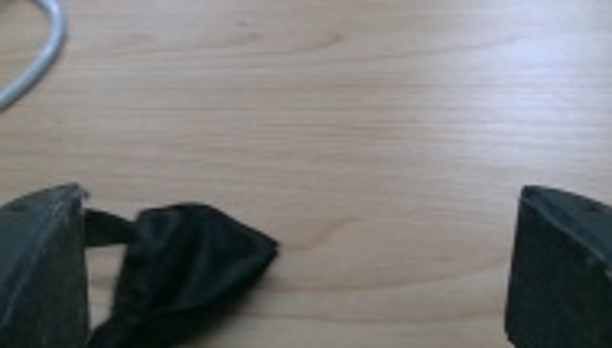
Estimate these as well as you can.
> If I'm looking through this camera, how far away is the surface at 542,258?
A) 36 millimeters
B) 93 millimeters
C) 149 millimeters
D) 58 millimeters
B) 93 millimeters
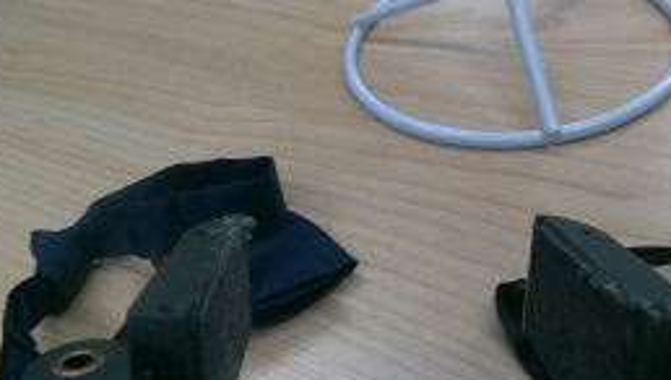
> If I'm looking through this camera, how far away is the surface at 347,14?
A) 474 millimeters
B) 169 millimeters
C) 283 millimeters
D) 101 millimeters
C) 283 millimeters
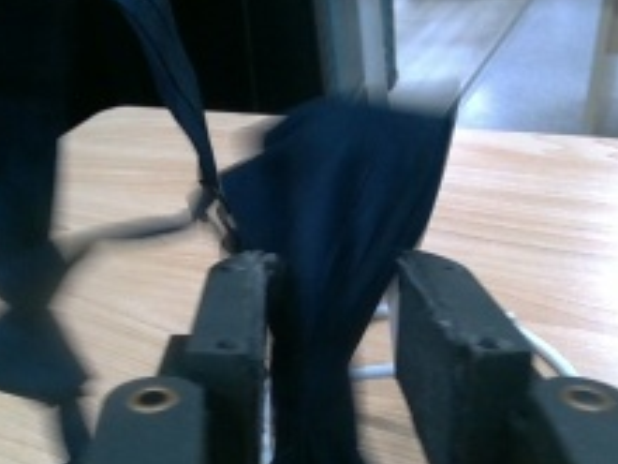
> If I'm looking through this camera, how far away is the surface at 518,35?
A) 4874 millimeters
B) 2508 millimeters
B) 2508 millimeters
